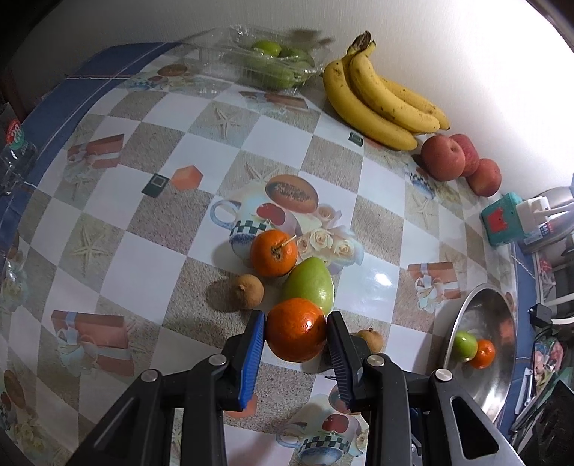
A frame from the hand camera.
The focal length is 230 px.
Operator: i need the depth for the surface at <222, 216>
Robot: approx. 0.200m
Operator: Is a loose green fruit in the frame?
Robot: yes
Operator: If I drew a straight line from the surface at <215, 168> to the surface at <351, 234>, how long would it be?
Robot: approx. 0.151m
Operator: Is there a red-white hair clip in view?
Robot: no
